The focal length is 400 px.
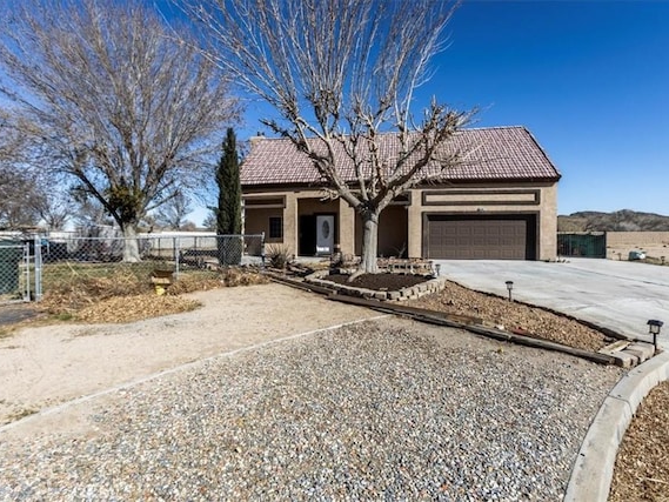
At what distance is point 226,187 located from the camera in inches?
633

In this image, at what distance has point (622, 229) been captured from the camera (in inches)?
2205

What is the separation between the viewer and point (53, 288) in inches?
355

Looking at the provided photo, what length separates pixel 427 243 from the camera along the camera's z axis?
62.3 ft

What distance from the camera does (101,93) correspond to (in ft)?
51.4

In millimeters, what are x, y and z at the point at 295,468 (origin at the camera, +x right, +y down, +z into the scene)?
(-242, 1359, 2495)

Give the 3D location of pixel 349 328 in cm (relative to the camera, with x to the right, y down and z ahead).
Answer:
(23, 115, 590)

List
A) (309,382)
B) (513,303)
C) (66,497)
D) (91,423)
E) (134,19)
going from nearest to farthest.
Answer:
1. (66,497)
2. (91,423)
3. (309,382)
4. (513,303)
5. (134,19)

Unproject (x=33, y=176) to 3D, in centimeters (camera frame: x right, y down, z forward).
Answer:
(-1302, -320, 1724)

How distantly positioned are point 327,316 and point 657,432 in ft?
14.6

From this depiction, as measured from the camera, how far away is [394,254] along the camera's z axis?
64.9ft

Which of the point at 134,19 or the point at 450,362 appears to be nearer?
the point at 450,362

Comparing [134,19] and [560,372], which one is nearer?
[560,372]

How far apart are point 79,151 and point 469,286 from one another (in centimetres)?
1613

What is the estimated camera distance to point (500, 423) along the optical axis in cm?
311

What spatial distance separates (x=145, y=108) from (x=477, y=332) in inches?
643

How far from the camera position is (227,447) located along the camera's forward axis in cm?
271

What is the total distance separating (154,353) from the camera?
484cm

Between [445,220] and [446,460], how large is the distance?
680 inches

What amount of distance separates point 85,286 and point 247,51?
633 centimetres

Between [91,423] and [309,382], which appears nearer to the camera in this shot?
[91,423]

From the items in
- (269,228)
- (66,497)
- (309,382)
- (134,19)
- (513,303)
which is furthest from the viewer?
(269,228)

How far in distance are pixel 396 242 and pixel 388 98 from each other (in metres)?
11.3
